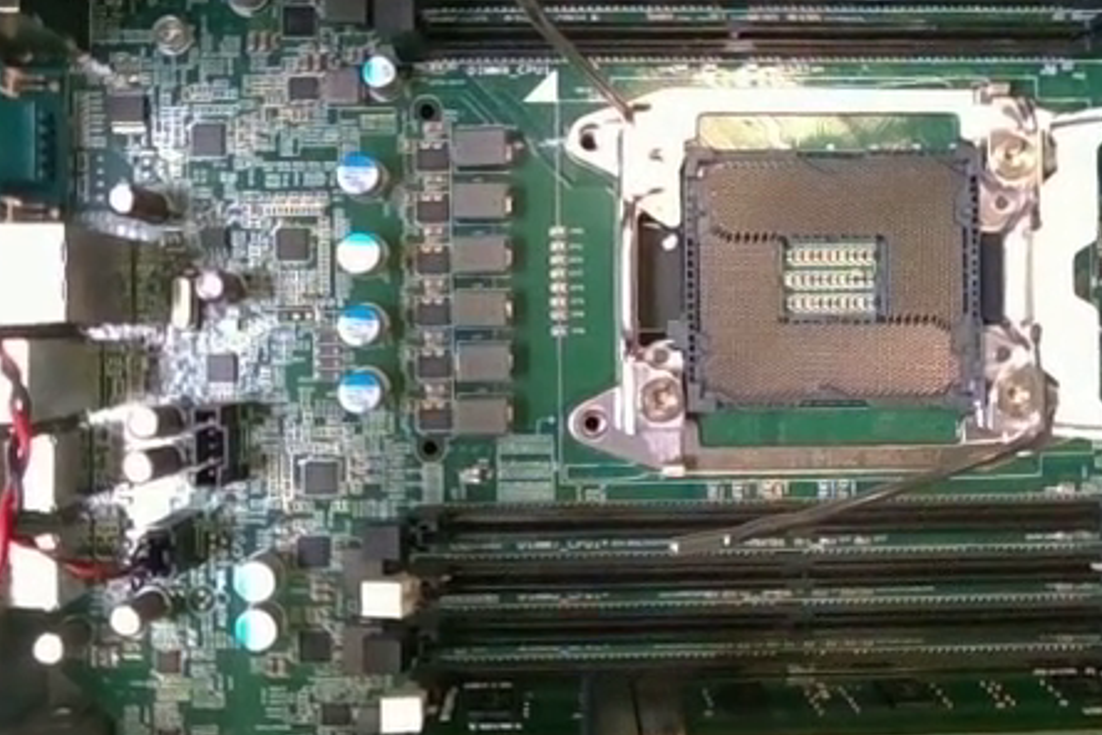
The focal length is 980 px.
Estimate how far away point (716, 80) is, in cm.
19.6
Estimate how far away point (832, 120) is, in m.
0.197
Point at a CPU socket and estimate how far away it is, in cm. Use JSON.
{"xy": [837, 247], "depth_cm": 19.6}
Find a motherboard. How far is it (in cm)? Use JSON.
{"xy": [527, 363], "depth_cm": 19.6}
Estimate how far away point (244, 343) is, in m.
0.195
